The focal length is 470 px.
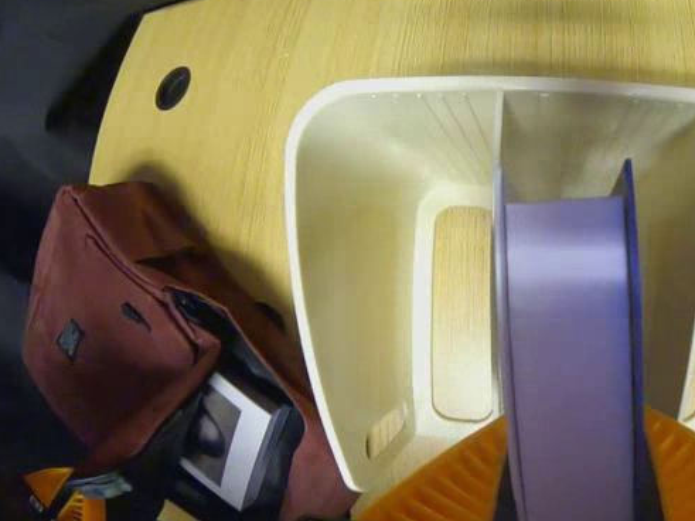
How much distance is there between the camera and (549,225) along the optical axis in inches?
4.47

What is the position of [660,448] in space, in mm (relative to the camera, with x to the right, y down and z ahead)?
(77, 61, 93)

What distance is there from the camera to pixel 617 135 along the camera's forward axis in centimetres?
16.2

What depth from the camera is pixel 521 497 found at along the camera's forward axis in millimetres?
101

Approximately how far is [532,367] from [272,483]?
0.343 metres

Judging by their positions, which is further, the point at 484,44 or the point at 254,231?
the point at 254,231

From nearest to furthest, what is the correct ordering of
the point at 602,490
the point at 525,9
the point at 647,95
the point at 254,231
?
the point at 602,490, the point at 647,95, the point at 525,9, the point at 254,231

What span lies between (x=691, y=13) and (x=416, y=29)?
0.791 ft

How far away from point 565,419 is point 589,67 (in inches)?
12.22

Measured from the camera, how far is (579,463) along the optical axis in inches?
4.05

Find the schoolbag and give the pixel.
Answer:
(109, 316)

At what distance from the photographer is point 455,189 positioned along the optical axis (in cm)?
31.5

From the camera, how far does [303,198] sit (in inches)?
7.58

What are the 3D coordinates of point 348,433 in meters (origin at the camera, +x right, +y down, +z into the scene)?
(-0.008, 0.106, 0.239)

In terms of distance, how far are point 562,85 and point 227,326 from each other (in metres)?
0.316

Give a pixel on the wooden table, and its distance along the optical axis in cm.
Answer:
(562, 19), 29.5 cm

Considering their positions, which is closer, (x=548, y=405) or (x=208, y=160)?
(x=548, y=405)

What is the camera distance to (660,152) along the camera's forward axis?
170mm

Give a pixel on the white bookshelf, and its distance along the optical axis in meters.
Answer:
(363, 275), 0.256 meters

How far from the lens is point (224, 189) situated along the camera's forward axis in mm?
424

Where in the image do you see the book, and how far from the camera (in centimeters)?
(571,385), 10.7 centimeters
